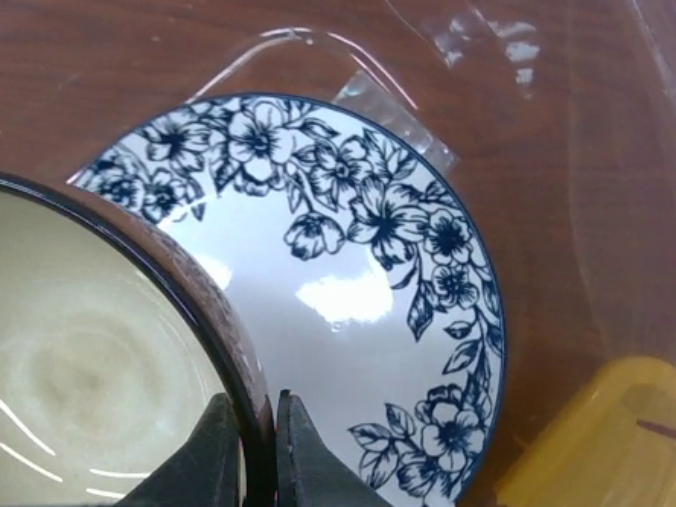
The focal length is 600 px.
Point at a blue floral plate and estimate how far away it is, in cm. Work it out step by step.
Pixel: (349, 258)
Endpoints: (184, 105), (492, 423)
Apparent size = sqrt((492 - 184)**2 + (423 - 105)**2) = 443 px
Physical size ~ 18.3 cm
Depth = focal length * physical size / apparent size = 600 * 18.3 / 443 = 24.8 cm
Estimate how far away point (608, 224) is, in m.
0.302
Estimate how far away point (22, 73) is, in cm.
36.7
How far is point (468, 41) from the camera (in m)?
0.315
